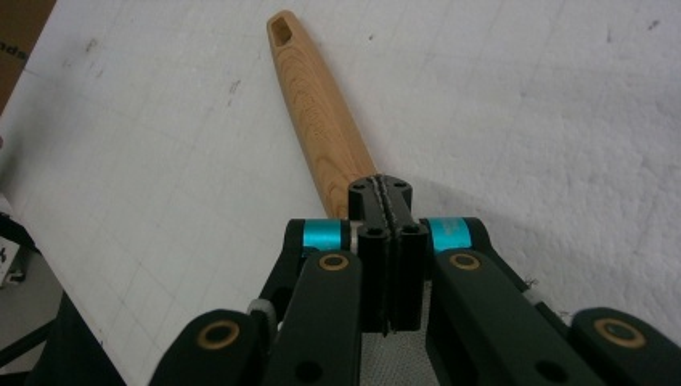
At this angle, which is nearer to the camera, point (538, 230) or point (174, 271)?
point (538, 230)

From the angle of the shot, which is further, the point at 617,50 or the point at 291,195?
the point at 291,195

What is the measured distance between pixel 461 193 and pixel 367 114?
0.168 feet

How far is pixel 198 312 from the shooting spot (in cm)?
16.2

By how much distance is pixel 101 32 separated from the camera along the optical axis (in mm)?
324

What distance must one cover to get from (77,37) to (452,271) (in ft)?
1.469

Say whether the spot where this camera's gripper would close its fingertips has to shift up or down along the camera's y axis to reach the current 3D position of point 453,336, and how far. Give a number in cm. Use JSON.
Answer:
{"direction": "down", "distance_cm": 1.9}

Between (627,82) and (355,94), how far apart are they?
9.0 centimetres

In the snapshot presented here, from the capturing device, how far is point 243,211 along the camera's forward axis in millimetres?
164

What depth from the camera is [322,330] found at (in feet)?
0.166

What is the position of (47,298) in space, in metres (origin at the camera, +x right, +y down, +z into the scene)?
(-1.305, 0.472, 1.544)

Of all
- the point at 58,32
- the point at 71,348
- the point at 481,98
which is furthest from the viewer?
the point at 58,32

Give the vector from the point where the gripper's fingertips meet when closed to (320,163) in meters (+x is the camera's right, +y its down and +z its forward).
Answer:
(-0.016, -0.017, 0.009)

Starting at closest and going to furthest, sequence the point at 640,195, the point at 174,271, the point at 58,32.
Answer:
1. the point at 640,195
2. the point at 174,271
3. the point at 58,32

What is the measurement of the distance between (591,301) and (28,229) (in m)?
0.387

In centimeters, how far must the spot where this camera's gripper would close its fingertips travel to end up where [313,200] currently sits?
3.7

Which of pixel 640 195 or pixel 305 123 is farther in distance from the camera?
pixel 305 123

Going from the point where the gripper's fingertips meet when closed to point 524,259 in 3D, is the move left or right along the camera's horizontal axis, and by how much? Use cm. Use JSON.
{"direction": "right", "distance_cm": 4.4}

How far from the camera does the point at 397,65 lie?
140mm

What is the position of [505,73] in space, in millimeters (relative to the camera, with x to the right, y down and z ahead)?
(55, -40, 117)

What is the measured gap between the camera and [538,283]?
9.6 centimetres

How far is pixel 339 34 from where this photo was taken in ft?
0.530

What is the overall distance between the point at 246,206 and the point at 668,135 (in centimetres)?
15.0

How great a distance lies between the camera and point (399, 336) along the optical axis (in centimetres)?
11.1

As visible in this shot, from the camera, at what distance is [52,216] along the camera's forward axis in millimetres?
274

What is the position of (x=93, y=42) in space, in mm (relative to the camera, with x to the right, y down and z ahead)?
(-234, -142, 329)

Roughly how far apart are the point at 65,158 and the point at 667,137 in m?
0.376
